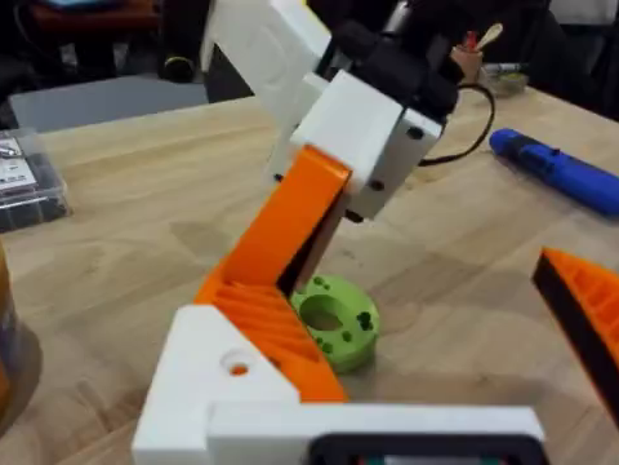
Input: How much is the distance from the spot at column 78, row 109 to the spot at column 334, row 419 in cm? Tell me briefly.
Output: About 134.9 centimeters apart.
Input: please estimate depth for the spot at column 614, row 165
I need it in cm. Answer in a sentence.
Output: It's about 69.5 centimeters away.
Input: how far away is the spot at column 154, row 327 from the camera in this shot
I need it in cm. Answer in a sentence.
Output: That's 36.0 centimeters.
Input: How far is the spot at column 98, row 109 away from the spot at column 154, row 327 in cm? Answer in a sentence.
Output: They're about 106.5 centimeters apart.
